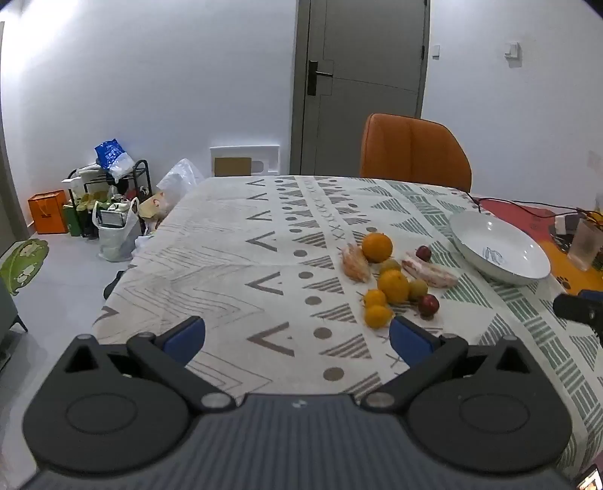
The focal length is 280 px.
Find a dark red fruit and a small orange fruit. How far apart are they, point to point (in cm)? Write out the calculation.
Dark red fruit: pixel (424, 252), depth ≈ 37.0 cm
Small orange fruit: pixel (377, 247), depth ≈ 35.8 cm
Offset in the image plane ≈ 7.4 cm
Depth offset = 37.0 − 35.8 = 1.2 cm
Total distance = √(offset in the image plane² + depth offset²) = √(7.4² + 1.2²) = 7.5 cm
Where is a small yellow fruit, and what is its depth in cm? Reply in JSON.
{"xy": [392, 283], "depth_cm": 29.0}
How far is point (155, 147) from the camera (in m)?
1.615
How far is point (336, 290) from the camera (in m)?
0.321
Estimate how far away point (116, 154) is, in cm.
149.3
